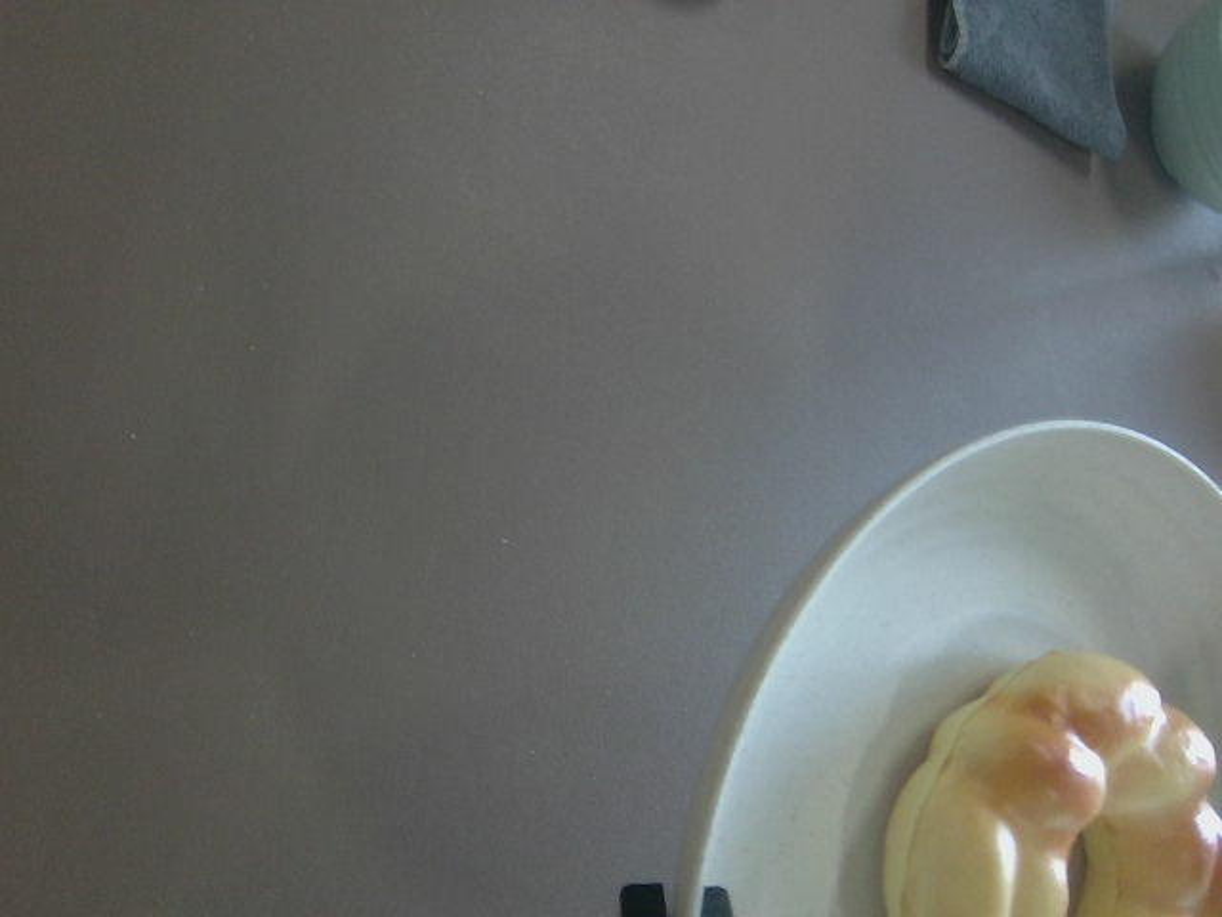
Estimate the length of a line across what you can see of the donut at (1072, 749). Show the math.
Real size ≈ 7.0 cm
Edge pixels: (905, 785), (1209, 785)
Size in the image = 1209 - 905 = 304 px
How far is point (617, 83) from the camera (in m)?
0.32
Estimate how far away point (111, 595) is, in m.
0.22
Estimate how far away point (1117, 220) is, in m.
0.47
